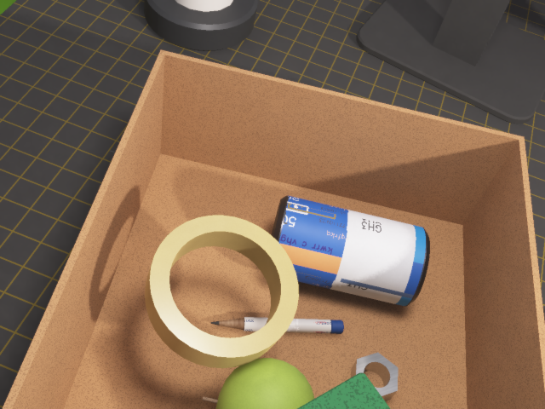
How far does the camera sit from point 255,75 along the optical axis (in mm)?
525

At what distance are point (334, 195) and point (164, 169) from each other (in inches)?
6.23

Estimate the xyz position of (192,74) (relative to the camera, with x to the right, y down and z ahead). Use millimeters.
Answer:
(-65, -105, 534)

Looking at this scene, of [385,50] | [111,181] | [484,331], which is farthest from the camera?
[385,50]

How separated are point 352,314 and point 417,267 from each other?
7.1 cm

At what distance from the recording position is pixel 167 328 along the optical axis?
412 mm

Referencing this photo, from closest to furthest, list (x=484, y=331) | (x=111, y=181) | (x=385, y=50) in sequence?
(x=111, y=181) → (x=484, y=331) → (x=385, y=50)

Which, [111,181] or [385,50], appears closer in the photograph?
[111,181]

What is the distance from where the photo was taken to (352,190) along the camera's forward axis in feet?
1.998

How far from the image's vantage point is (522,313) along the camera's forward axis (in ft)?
1.474

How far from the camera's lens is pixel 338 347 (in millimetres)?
521

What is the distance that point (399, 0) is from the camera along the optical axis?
822 mm

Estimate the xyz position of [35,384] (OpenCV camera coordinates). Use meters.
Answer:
(-0.133, 0.101, 0.371)

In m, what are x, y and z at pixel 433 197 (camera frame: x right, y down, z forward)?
(0.146, -0.007, 0.598)

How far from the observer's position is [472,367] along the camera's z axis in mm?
515

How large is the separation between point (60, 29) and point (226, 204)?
11.18 inches

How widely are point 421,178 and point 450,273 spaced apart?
0.088 m

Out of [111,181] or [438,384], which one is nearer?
[111,181]

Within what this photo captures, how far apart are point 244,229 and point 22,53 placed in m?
0.357

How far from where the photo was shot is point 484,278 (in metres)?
0.535

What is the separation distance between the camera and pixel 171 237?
442 millimetres

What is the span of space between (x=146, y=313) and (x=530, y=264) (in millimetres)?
285

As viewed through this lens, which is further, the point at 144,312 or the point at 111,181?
the point at 144,312
